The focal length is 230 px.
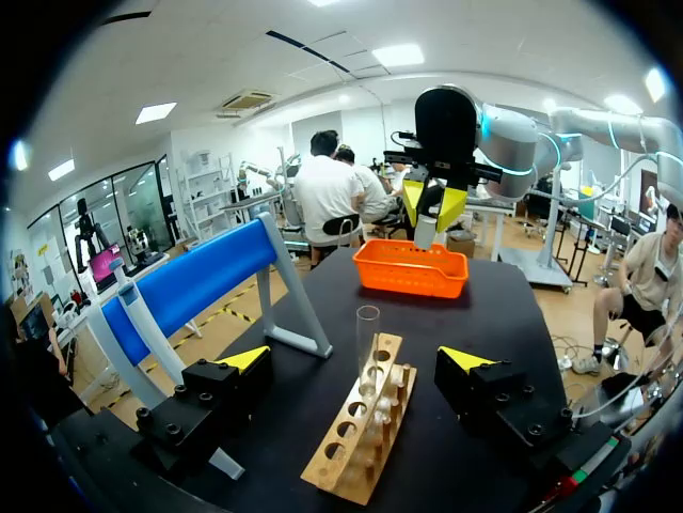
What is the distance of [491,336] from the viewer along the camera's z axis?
392mm

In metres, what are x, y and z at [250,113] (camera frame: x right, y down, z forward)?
(-2.236, -3.359, 3.767)

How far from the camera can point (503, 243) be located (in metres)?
2.716

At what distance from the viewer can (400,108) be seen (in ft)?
13.423

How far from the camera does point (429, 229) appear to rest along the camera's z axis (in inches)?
6.96

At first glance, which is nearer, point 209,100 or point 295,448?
point 295,448

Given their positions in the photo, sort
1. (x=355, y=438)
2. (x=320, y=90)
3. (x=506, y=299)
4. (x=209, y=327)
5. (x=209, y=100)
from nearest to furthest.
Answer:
(x=355, y=438) < (x=506, y=299) < (x=209, y=327) < (x=209, y=100) < (x=320, y=90)

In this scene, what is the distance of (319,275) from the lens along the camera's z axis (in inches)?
27.70

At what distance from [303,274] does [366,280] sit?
75.56 inches

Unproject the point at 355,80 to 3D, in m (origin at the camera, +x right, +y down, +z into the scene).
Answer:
(0.062, -3.161, 2.889)

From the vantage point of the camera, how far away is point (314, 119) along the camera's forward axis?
509.0cm

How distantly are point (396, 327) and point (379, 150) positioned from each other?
5.305 metres

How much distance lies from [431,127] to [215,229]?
4.804 m

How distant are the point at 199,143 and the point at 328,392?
17.154 ft

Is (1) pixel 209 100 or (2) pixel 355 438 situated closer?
(2) pixel 355 438

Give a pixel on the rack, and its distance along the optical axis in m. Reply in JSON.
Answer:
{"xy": [355, 440], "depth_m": 0.186}

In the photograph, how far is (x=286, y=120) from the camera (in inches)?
193.85

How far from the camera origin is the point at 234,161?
433.4 centimetres
